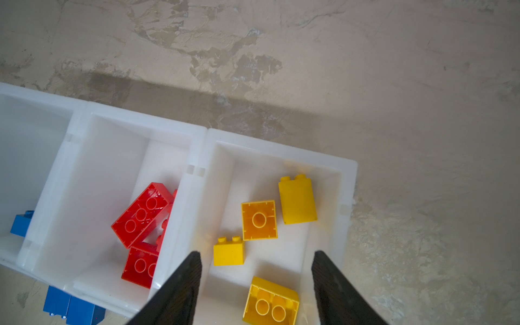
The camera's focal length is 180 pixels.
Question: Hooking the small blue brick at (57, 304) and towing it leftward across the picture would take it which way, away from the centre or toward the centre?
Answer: away from the centre

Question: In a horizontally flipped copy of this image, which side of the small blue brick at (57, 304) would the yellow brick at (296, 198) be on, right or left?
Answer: left

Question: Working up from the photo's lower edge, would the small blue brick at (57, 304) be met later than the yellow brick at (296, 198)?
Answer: no

